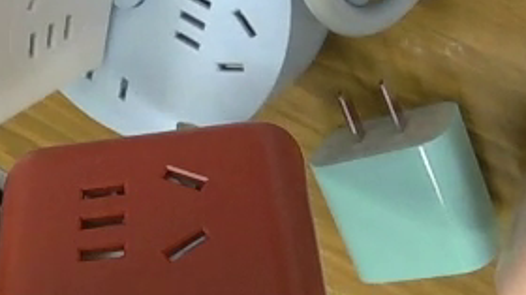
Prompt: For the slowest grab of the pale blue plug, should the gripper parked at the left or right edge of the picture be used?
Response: left

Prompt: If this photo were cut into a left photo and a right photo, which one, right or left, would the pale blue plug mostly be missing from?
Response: left

